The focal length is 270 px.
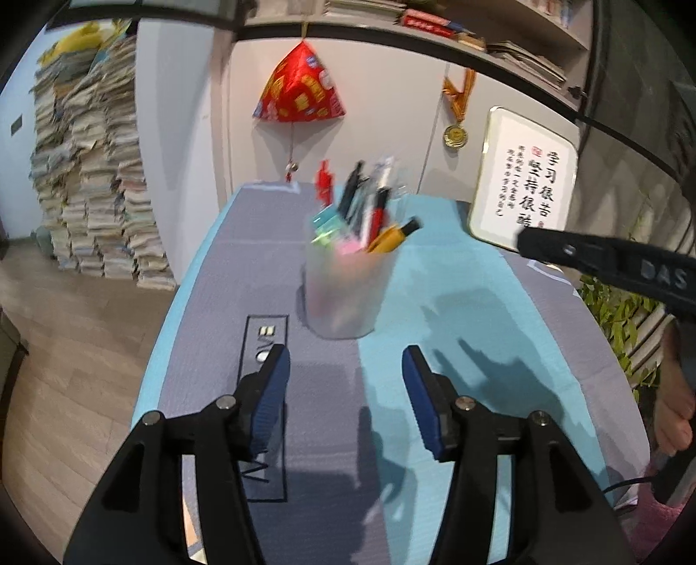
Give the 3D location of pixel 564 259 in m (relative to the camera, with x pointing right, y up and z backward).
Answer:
(0.112, 0.013, -0.105)

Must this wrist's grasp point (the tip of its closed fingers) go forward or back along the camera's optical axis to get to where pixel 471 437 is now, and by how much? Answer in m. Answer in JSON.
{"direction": "back", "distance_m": 0.072}

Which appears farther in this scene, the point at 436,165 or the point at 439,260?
the point at 436,165

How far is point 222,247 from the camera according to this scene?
30.0 cm

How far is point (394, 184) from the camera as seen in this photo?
0.191 m

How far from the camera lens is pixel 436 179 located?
681mm

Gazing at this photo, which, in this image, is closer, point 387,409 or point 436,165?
point 387,409

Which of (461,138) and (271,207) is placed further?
(461,138)

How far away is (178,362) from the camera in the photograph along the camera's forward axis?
0.610 ft

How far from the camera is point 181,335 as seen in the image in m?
0.205

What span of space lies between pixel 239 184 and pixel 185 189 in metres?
0.155

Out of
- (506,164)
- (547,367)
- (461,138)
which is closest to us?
(547,367)

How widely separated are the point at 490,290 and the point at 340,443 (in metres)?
0.260

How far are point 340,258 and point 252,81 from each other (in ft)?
1.950

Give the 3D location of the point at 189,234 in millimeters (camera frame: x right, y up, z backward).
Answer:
(-477, 148, -682)

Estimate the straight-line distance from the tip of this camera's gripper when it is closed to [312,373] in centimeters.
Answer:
8.8

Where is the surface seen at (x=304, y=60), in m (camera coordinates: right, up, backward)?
(-0.091, 0.454, -0.393)

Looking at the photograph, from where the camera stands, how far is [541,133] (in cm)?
32.1

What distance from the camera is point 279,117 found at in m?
0.479

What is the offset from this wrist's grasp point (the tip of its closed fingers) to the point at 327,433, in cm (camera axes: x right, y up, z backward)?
(-1.5, -7.2, -3.8)

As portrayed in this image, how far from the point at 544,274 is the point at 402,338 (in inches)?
12.20

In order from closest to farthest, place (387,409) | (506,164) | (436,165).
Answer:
(387,409), (506,164), (436,165)

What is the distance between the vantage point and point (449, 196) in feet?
2.352

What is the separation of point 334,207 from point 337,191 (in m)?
0.269

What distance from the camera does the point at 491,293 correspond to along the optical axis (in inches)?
12.08

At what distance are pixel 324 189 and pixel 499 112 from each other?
0.370m

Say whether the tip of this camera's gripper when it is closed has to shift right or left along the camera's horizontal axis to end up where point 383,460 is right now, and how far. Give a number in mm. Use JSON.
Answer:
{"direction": "right", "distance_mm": 24}
